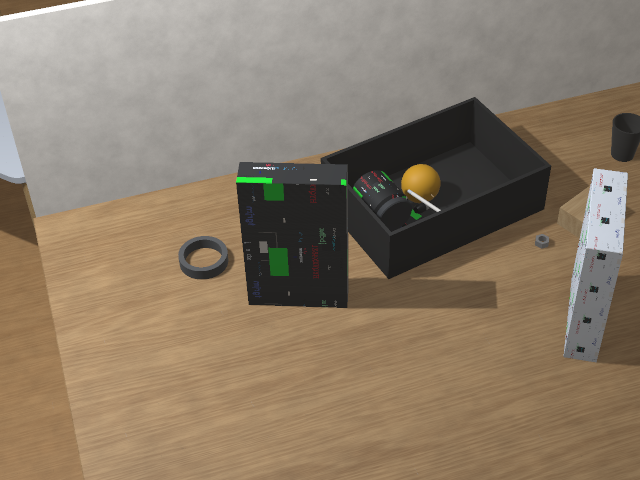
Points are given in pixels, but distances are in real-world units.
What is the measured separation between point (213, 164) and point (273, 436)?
103.3 centimetres

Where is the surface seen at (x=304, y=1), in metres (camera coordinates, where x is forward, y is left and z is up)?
(2.547, 0.035, 0.543)

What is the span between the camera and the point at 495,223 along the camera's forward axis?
2250 mm

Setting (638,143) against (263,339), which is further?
(638,143)

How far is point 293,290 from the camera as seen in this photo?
6.904 feet

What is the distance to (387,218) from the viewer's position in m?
2.173

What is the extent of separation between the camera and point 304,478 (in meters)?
1.868

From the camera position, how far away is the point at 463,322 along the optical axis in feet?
6.888

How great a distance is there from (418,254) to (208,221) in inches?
17.54

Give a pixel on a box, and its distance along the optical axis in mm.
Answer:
[294, 233], 1996 mm

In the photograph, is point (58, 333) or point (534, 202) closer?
point (58, 333)

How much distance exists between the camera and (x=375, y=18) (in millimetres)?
2641

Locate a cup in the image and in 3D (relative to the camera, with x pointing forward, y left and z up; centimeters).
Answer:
[625,136], at (234.7, -64.1, 21.7)

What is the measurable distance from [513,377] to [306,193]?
501 millimetres

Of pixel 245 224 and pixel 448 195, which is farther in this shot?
pixel 448 195

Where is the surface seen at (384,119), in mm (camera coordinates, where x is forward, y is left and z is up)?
(2869, -166, 309)

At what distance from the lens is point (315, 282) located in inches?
82.07

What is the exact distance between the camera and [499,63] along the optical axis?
9.378 ft

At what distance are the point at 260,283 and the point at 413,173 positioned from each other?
41.4 centimetres
